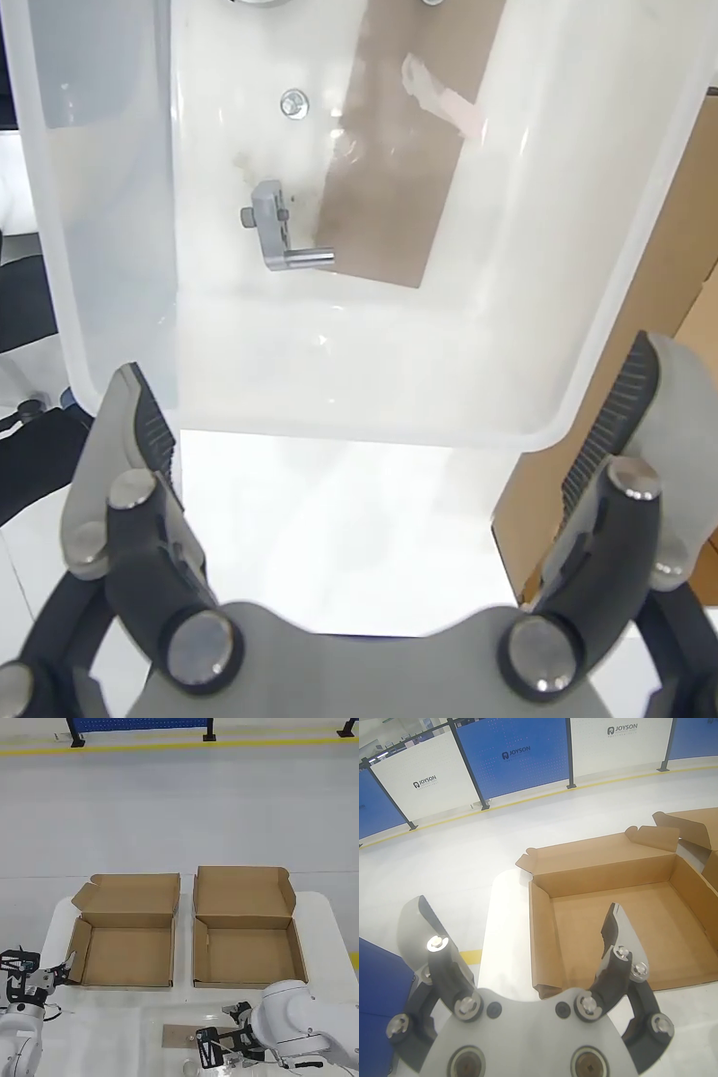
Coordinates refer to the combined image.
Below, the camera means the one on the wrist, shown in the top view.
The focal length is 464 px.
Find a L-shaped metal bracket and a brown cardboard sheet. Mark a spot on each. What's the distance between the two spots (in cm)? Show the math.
L-shaped metal bracket: pixel (278, 235), depth ≈ 21.9 cm
Brown cardboard sheet: pixel (409, 169), depth ≈ 23.0 cm
Difference in the image plane ≈ 7.3 cm
Depth difference = 23.0 − 21.9 = 1.1 cm
Total distance = √(difference in the image plane² + depth difference²) = √(7.3² + 1.1²) = 7.4 cm
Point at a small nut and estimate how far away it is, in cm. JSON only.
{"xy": [294, 103], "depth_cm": 21.0}
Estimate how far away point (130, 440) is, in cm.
9.5
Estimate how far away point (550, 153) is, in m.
0.232
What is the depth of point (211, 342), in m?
0.271
